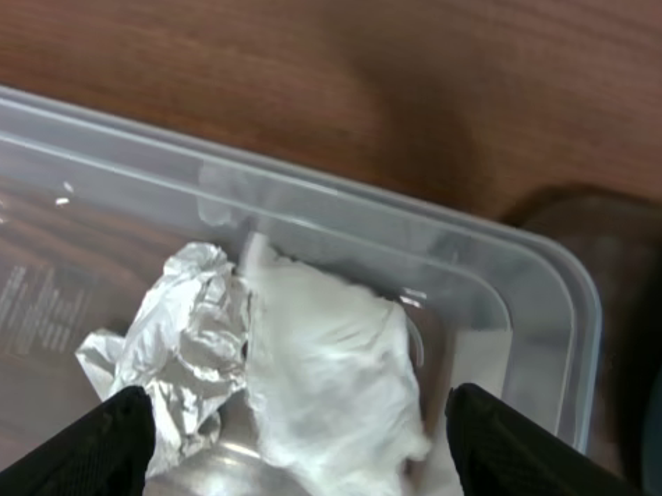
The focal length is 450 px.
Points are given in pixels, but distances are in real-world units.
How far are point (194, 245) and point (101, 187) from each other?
0.198 ft

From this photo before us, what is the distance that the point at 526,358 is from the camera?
14.0 centimetres

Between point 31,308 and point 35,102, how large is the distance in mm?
122

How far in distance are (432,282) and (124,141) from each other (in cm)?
12.0

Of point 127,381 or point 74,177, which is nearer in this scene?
point 127,381

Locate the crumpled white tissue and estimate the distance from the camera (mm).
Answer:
(321, 361), 181 mm

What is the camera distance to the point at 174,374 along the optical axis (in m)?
0.175

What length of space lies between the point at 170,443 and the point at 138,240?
3.85 inches

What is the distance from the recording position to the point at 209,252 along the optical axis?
0.189 m

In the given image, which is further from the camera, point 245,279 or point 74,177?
point 74,177

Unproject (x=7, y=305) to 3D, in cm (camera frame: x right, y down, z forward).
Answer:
(-15.7, 2.8, 20.6)

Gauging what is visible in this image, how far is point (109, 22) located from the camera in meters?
0.245

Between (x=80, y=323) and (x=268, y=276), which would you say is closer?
(x=268, y=276)

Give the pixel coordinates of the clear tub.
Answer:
[516, 276]

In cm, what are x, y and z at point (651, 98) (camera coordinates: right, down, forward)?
(16.5, -7.8, 24.6)

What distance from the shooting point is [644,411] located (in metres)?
0.204

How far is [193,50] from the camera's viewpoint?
24.4 centimetres

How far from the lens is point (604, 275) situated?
0.731ft

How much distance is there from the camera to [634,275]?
0.224 m
